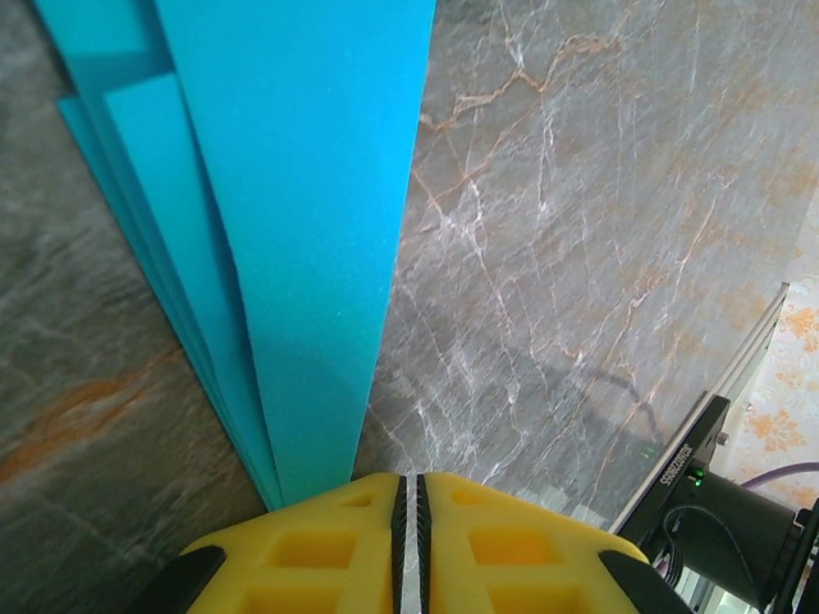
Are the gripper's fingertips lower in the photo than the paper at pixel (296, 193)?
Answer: yes
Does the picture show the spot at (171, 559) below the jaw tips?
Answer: yes
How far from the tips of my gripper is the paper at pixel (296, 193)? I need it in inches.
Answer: 2.4
